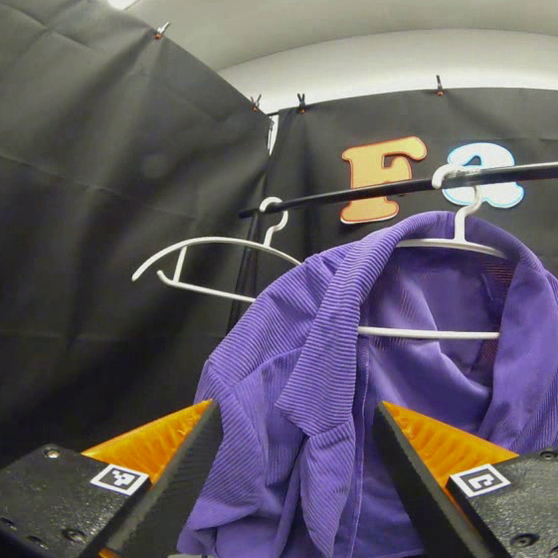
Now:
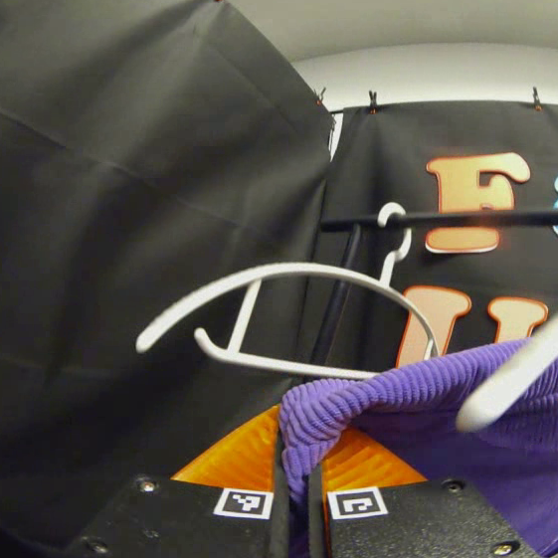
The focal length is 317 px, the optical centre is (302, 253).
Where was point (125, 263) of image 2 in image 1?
[116, 254]
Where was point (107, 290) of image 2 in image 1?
[106, 275]
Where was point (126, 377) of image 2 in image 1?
[124, 339]
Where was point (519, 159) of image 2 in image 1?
[418, 141]
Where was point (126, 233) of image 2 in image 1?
[114, 233]
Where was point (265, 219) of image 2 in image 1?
[216, 212]
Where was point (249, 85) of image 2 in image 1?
[190, 107]
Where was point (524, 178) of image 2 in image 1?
[421, 156]
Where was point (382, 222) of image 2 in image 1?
[262, 208]
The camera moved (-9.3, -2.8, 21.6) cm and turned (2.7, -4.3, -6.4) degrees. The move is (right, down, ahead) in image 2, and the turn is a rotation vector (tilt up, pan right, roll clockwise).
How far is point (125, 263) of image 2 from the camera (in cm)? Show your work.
Match in image 1: (116, 254)
Lens distortion: too large to triangulate
Estimated depth ≈ 46.5 cm
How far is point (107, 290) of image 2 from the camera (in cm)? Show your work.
Match in image 1: (106, 275)
Lens distortion: too large to triangulate
Estimated depth ≈ 43.6 cm
